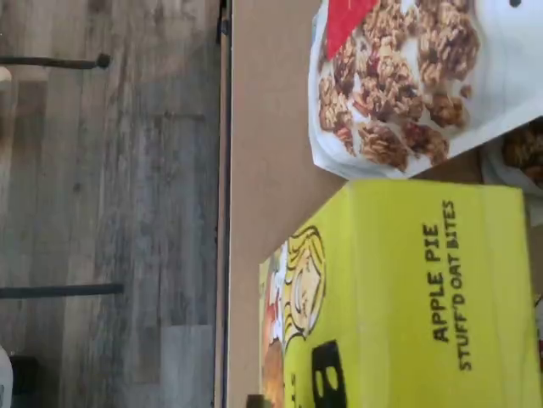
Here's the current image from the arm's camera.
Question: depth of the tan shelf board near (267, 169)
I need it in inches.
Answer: 11.4 inches

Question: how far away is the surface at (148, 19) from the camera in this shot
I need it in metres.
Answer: 1.119 metres

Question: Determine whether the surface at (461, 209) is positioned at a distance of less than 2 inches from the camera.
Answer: no

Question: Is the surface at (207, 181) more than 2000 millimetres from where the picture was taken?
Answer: no

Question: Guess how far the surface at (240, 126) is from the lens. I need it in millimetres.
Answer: 294 millimetres

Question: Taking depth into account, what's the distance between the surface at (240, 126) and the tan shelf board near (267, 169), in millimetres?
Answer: 30 millimetres

